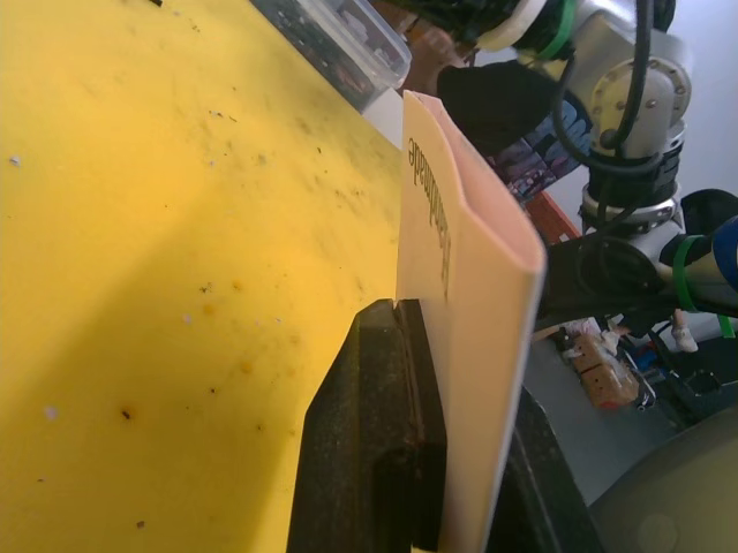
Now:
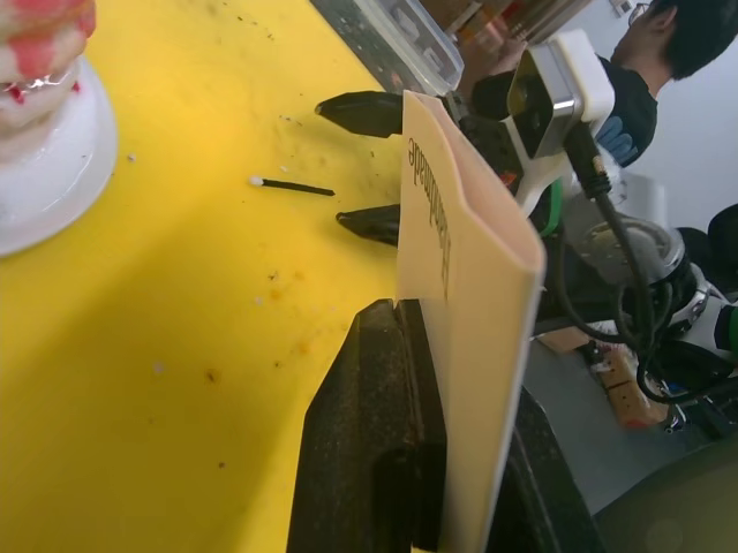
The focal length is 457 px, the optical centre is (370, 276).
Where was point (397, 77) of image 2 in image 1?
[343, 71]
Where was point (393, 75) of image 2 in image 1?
[339, 69]
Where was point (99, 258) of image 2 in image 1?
out of view
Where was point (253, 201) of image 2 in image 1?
[178, 204]
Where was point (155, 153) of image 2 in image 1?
[49, 155]
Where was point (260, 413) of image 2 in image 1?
[191, 451]
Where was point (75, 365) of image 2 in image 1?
out of view
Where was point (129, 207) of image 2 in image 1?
[13, 219]
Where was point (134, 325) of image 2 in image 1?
[18, 362]
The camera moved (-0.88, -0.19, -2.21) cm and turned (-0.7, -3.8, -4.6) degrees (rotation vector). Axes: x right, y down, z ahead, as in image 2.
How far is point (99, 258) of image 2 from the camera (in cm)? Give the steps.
Match in image 1: out of view, so can't triangulate
Depth by eye ≈ 14.5 cm
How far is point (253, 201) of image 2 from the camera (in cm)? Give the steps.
Match in image 1: (178, 204)
Lens distortion: small
Corrected for the turn = (178, 204) rotated by (0.7, 3.8, 4.6) degrees = (219, 186)
Shift in x = 219 - 253 = -34 px
Pixels from centre = 219 - 370 = -151 px
Depth = (focal length * move right - pixels from centre * move ahead) / shift = (457 * (-0.88) - (-151) * (-2.21)) / (-34) = (-402.16 - 333.71) / (-34) = -735.87 / (-34) = 21.6 cm
